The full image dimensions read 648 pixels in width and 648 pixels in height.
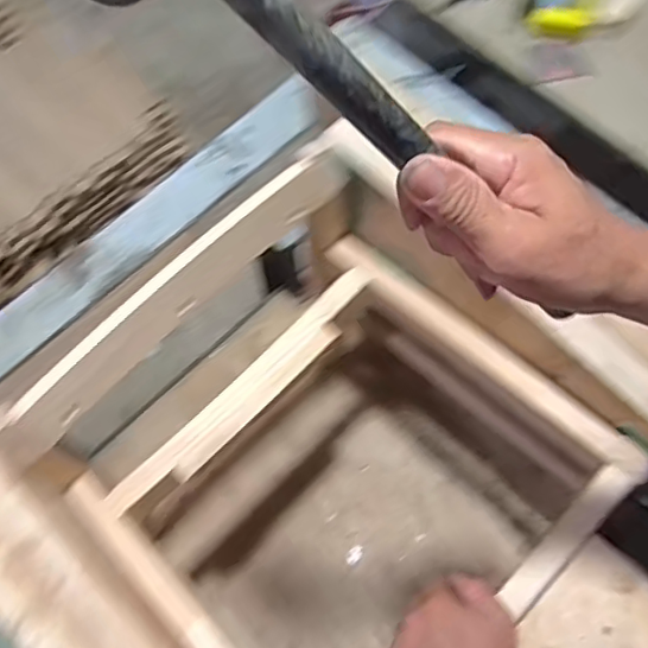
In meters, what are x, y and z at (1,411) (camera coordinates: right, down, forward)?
(-0.282, 0.077, 0.572)

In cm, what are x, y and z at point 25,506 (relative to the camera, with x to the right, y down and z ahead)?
(-24.9, 15.3, 54.1)

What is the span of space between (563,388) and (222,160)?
1.683ft

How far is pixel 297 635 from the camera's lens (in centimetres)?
96.4

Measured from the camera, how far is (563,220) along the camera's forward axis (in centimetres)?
32.0

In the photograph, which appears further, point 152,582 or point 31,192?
point 31,192

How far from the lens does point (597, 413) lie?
0.66 metres

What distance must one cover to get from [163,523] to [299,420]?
0.28 meters

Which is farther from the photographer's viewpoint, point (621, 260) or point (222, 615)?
point (222, 615)

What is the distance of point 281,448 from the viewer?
1120 millimetres

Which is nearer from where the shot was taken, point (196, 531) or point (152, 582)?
point (152, 582)

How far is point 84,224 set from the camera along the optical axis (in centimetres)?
142.9

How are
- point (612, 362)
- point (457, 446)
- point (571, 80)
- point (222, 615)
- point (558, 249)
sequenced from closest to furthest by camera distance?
point (558, 249) → point (612, 362) → point (571, 80) → point (222, 615) → point (457, 446)

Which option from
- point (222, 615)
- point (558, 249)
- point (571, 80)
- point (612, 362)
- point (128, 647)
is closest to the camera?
point (558, 249)

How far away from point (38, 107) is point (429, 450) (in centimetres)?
110.1

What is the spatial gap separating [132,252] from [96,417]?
689 mm

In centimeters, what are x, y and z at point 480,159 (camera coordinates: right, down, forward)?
(7.5, -7.8, 33.1)

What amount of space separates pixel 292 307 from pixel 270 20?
948mm

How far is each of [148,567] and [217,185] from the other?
0.49 metres

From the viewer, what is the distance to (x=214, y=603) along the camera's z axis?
3.162 ft

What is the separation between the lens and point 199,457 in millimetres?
682

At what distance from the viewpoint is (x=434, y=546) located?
101.7 centimetres

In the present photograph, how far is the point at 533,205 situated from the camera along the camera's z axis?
1.062 feet
